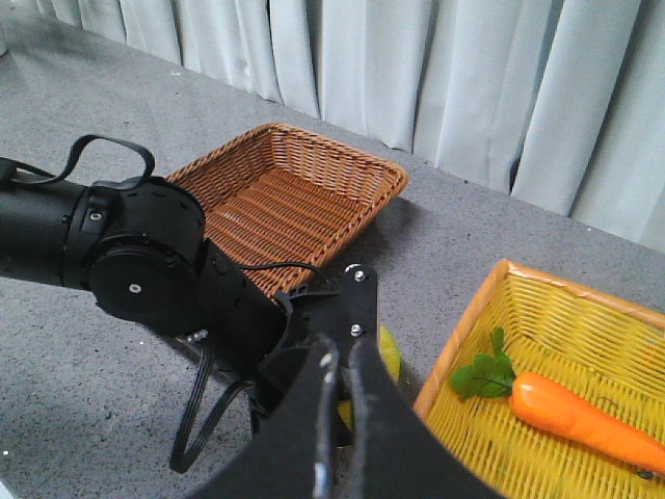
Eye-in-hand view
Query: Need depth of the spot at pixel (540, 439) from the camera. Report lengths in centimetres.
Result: Maybe 42.0 cm.
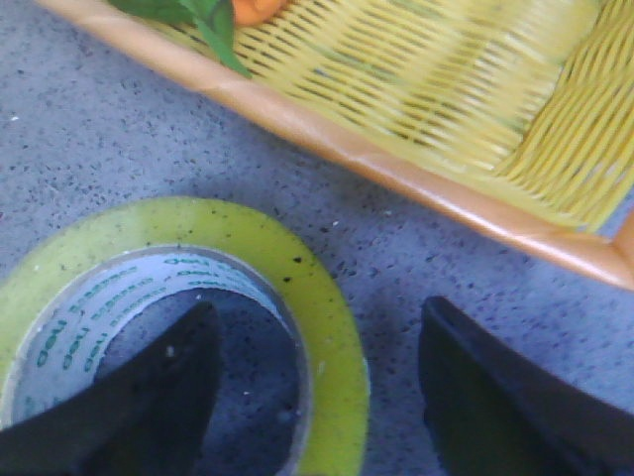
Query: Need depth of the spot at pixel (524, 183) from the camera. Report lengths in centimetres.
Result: Maybe 18.0 cm.
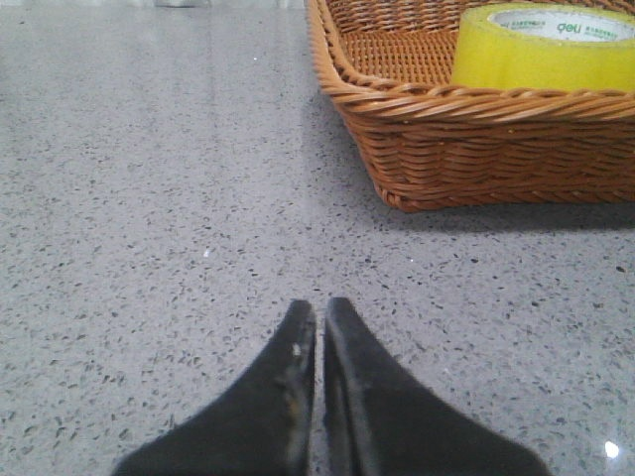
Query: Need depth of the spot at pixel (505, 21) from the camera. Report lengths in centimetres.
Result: Maybe 30.7 cm.
